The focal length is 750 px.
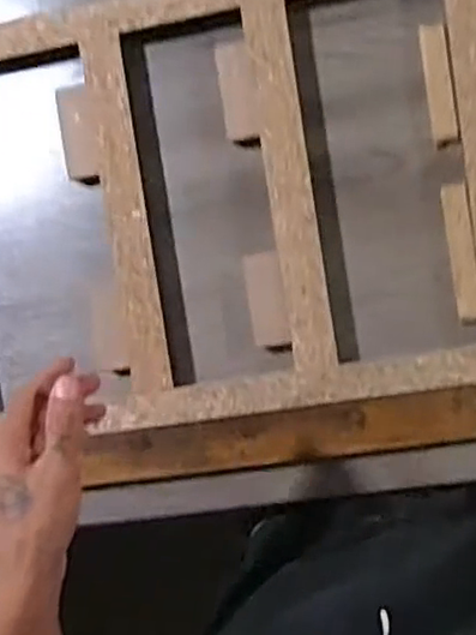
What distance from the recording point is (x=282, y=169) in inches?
25.53

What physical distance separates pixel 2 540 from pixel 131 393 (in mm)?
263

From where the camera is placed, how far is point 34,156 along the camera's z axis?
0.734 m

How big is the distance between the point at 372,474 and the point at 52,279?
0.347 m

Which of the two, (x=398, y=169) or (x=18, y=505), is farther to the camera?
(x=398, y=169)

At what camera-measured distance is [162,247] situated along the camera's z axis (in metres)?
0.683

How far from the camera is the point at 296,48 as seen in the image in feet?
2.144

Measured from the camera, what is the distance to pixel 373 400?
63.0cm

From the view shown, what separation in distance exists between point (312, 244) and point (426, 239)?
0.099 meters

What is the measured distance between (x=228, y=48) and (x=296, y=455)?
354 mm

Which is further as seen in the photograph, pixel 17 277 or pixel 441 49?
pixel 17 277

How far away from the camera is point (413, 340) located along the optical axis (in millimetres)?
646

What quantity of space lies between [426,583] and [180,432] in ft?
1.052

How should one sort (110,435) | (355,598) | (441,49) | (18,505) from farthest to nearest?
1. (110,435)
2. (441,49)
3. (18,505)
4. (355,598)

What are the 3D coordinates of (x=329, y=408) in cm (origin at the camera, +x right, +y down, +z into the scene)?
(8.0, 8.0, 64.1)

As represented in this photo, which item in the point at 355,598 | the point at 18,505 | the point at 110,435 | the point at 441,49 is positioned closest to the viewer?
the point at 355,598

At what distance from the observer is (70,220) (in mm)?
723

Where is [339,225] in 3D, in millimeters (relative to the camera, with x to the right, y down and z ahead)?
(91, -80, 657)

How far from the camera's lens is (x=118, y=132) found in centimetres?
68.6

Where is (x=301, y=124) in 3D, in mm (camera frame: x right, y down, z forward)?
(56, -162, 644)

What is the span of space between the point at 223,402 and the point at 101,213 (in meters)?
0.205

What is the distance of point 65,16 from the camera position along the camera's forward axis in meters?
0.693
